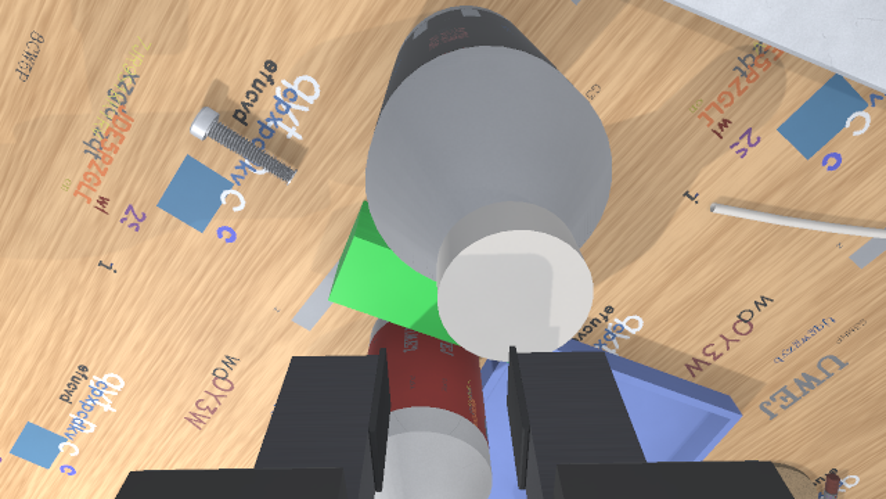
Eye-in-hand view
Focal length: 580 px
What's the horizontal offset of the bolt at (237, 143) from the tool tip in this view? 10.1cm to the left
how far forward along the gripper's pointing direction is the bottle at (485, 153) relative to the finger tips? 5.2cm
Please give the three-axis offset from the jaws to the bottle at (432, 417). 0.5cm to the left, 12.6cm down, 11.4cm forward
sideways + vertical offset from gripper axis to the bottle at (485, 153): 0.9cm to the right, 1.9cm up
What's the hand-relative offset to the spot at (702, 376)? 16.7cm to the right, 18.9cm down, 21.1cm forward
